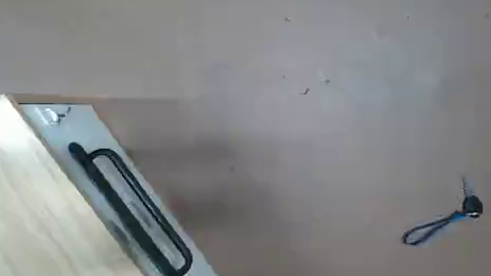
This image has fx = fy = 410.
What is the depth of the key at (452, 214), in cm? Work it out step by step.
True span ≈ 10.5 cm
Edge pixels: (421, 243), (474, 194)
Span in pixels = √((474 - 421)² + (243 - 194)²) = 72 px
Distance = focal length · true span / span in pixels = 410 · 10.5 / 72 = 59.8 cm
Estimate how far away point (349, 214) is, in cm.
60.6
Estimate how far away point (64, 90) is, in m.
0.58
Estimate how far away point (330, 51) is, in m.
0.57
